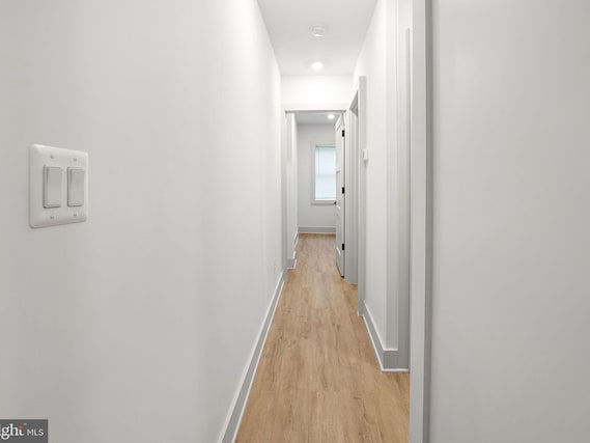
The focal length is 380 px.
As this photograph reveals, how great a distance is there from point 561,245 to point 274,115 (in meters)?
3.73

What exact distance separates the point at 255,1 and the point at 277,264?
2.53 meters

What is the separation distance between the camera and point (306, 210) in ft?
31.0

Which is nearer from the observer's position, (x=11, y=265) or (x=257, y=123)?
(x=11, y=265)

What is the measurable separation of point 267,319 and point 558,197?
9.27 ft

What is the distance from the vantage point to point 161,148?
1.03 m

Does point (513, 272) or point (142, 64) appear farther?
point (142, 64)

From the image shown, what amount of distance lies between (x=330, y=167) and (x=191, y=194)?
829 centimetres

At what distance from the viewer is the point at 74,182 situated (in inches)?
25.1

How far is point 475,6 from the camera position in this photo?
0.88 meters

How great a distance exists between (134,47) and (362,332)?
9.41 feet

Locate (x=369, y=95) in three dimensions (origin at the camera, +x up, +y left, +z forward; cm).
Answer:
(107, -64, 323)

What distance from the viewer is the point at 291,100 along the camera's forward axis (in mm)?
4816

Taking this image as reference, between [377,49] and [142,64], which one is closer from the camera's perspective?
[142,64]

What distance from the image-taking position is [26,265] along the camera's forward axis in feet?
1.79

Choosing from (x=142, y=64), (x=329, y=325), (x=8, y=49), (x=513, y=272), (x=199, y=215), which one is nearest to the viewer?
(x=8, y=49)

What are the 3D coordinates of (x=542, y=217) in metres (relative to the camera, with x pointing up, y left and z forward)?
(0.01, -0.43, 0.65)

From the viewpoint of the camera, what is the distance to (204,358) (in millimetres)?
1415

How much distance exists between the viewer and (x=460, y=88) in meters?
0.97

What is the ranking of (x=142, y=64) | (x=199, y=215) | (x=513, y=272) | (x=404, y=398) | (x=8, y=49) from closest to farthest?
(x=8, y=49) < (x=513, y=272) < (x=142, y=64) < (x=199, y=215) < (x=404, y=398)

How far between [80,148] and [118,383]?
1.60 ft

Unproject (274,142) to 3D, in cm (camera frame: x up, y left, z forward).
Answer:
(84, 22, 410)

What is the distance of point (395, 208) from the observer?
2479mm
